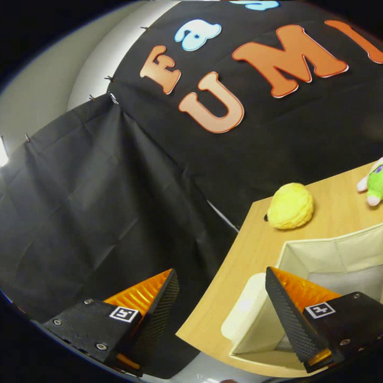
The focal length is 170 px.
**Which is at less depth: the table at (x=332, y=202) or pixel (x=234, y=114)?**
The table at (x=332, y=202), it seems.

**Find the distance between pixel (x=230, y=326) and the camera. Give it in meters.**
The depth is 0.273 m.

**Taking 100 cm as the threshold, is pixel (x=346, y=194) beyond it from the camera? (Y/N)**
N

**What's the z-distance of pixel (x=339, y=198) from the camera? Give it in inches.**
Estimated at 16.5 in.

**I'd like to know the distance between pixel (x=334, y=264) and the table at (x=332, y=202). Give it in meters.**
Straight line: 0.310 m.

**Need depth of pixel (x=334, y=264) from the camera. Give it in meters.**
0.218 m from the camera.

